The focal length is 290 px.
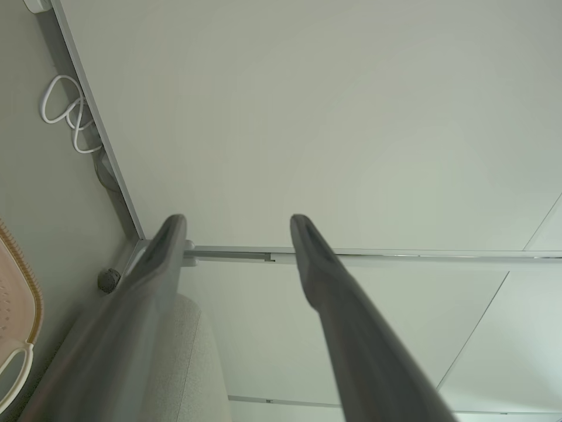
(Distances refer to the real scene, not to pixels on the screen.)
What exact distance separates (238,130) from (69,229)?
1.594ft

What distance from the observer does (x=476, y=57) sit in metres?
0.60

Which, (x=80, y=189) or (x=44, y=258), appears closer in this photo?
(x=44, y=258)

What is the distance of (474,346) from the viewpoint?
1123mm

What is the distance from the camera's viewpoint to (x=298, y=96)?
634 millimetres

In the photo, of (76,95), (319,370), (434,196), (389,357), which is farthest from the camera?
(319,370)

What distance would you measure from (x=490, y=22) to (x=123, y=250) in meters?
1.10

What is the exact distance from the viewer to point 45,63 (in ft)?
1.82

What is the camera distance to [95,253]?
748mm

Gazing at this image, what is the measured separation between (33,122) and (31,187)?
13.9 cm

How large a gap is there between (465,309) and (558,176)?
493mm

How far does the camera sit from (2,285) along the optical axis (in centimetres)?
36.7

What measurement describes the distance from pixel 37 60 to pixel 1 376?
0.60 metres

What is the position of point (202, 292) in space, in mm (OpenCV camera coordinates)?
(-296, 308, 1054)

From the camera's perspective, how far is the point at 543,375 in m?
1.26

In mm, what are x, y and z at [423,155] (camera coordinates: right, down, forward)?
(346, -136, 728)

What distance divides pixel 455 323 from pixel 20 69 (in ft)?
4.70

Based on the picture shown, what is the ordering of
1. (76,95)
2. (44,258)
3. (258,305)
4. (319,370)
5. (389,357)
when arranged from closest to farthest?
(389,357) < (44,258) < (76,95) < (258,305) < (319,370)

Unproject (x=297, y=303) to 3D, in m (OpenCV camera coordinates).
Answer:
(0.058, 0.341, 1.076)

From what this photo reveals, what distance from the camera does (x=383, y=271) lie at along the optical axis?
0.92m

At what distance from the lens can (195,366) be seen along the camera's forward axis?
1.906 ft

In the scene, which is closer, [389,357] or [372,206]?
[389,357]

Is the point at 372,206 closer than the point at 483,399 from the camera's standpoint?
Yes
